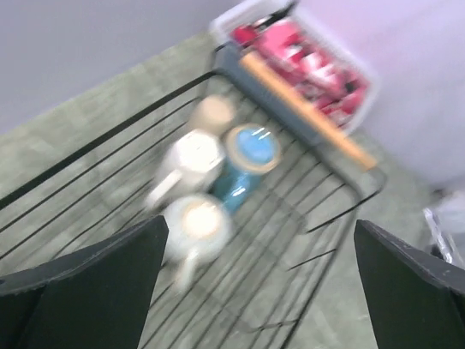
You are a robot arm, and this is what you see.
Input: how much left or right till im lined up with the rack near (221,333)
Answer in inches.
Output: Approximately 2.7 in to the left.
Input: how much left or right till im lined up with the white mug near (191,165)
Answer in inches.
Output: Approximately 4.1 in to the left.
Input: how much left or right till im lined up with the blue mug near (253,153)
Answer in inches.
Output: Approximately 1.0 in to the left.
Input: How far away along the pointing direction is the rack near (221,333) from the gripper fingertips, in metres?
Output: It's 0.060 m.
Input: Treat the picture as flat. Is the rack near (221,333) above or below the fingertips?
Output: The rack near (221,333) appears below the fingertips in the picture.
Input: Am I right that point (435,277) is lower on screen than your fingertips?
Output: Yes.
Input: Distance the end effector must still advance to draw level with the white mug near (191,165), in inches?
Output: Still 8.5 in.
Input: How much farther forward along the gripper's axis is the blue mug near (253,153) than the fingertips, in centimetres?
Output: Still 26.1 cm.
